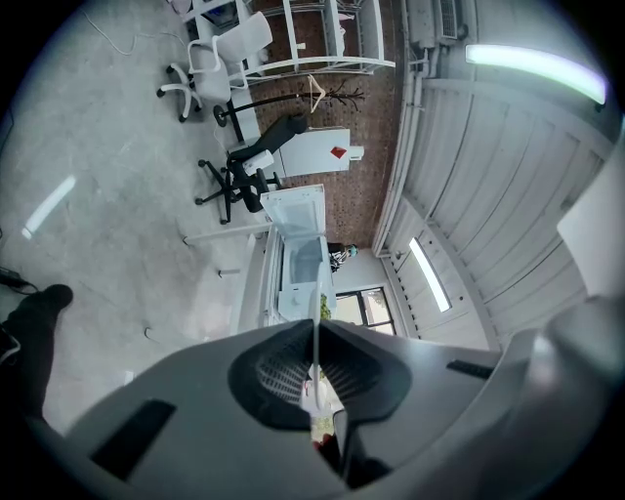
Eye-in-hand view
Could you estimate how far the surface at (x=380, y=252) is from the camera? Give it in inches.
136.7
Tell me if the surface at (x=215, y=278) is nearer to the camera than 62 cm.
Nope
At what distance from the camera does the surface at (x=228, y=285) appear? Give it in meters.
1.308
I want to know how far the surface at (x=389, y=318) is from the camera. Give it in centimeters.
286.5
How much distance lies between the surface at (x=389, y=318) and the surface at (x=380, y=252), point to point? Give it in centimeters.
158.0
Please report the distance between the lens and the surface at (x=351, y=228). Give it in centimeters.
320.3
